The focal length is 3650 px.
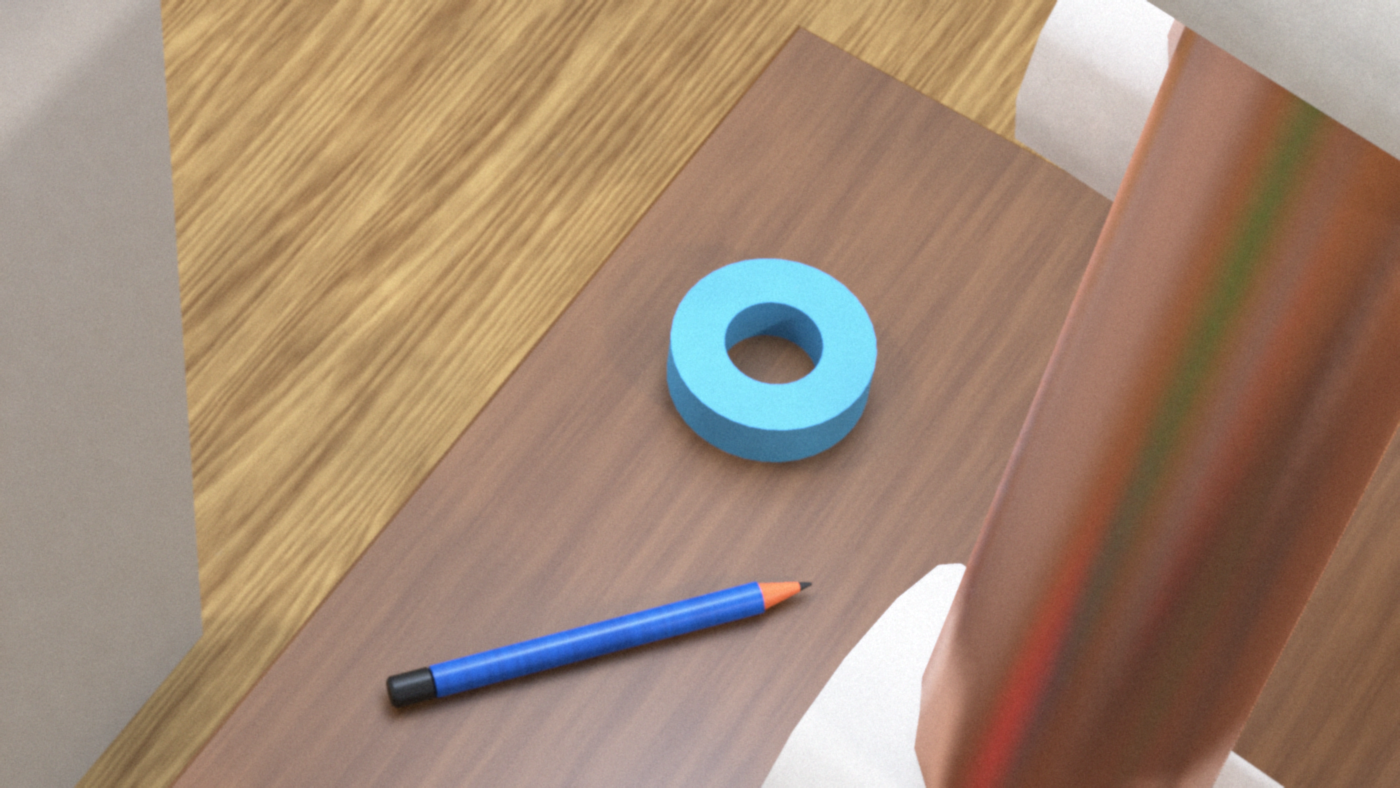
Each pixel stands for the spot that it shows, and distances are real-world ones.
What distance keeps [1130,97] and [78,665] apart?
1.04 meters

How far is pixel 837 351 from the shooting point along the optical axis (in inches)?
46.09

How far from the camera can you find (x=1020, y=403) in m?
1.19

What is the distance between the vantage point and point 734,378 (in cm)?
116.2

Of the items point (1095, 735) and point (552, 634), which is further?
point (552, 634)

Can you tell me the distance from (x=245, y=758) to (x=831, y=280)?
0.25m

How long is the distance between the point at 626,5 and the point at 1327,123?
1.54m

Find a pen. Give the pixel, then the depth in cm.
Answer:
[586, 642], 111.6 cm

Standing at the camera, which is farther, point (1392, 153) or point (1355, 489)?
point (1355, 489)

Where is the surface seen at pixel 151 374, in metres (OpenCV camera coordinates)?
(-0.258, -0.009, 1.718)

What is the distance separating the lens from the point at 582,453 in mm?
1164

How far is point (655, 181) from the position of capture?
215.7 cm

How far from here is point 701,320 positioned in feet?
3.85

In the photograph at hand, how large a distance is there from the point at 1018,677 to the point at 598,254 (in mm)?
1289

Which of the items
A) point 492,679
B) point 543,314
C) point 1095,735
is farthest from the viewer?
point 543,314

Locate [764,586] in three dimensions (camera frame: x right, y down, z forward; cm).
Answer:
(2.0, 6.0, 113.3)

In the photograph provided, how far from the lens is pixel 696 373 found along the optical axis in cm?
116.2

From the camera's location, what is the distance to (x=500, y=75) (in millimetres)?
2192
